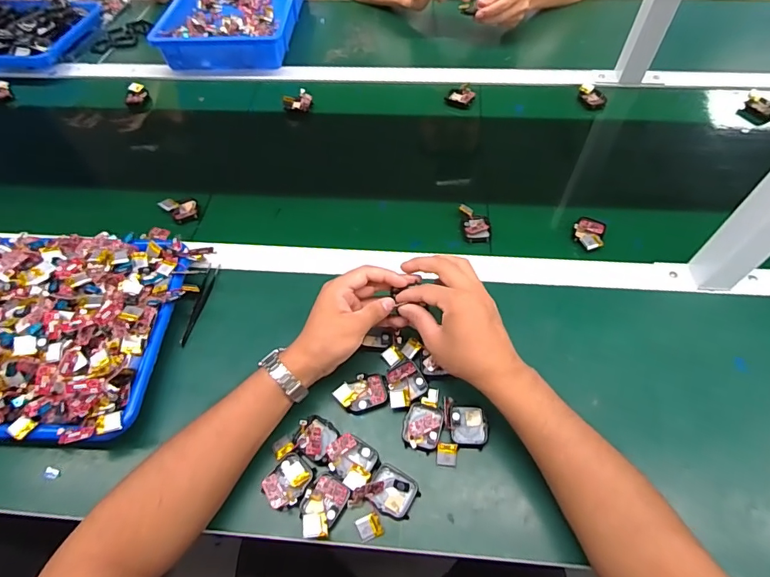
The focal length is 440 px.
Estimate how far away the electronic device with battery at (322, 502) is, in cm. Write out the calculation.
Opposite edges: (337, 479), (303, 538)
True size parallel to the image plane ≈ 6.4 cm
Size in the image = √((337 - 303)² + (538 - 479)²) = 68 px
Distance = focal length × true size / size in the image = 440 × 6.4 / 68 = 41.4 cm
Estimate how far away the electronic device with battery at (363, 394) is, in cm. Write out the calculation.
Opposite edges: (331, 393), (387, 393)
True size parallel to the image plane ≈ 6.0 cm
Size in the image = 387 - 331 = 56 px
Distance = focal length × true size / size in the image = 440 × 6.0 / 56 = 47.1 cm
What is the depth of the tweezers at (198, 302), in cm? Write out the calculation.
Opposite edges: (215, 267), (182, 346)
True size parallel to the image plane ≈ 10.7 cm
Size in the image = √((215 - 182)² + (346 - 267)²) = 86 px
Distance = focal length × true size / size in the image = 440 × 10.7 / 86 = 54.7 cm
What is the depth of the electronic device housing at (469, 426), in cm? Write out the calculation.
Opposite edges: (468, 406), (468, 447)
True size parallel to the image plane ≈ 4.2 cm
Size in the image = 447 - 406 = 41 px
Distance = focal length × true size / size in the image = 440 × 4.2 / 41 = 45.1 cm
